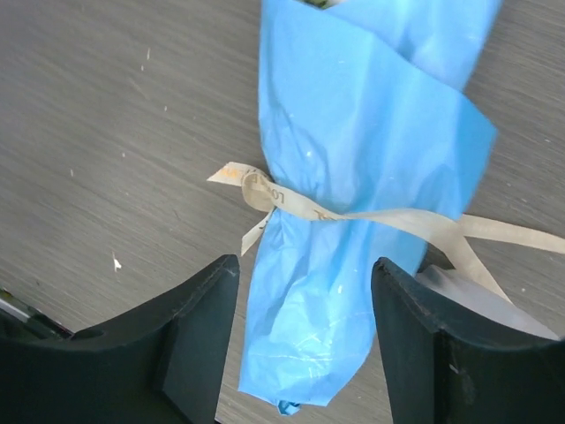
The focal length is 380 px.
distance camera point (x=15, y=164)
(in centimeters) 48.3 cm.
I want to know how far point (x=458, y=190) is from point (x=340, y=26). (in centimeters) 17.1 cm.
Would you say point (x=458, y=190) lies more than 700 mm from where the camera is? No.
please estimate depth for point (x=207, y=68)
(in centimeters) 43.4 cm.
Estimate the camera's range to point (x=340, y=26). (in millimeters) 326 mm.
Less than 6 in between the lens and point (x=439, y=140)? No.
